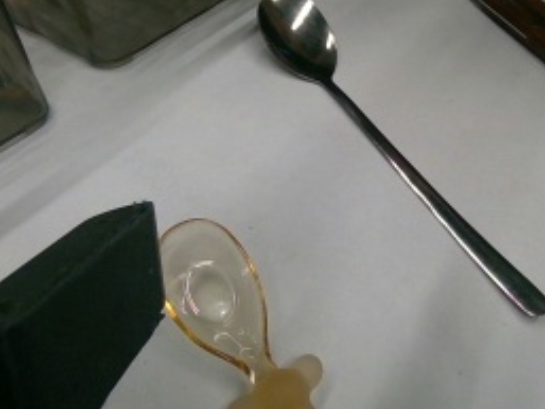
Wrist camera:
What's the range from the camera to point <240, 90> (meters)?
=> About 0.207 m.
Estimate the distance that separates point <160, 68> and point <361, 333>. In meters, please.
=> About 0.147 m.
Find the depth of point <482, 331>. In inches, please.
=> About 5.5 in.
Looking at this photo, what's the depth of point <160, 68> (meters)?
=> About 0.214 m.
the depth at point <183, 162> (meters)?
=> About 0.181 m.
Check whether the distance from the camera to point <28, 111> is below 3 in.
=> No.
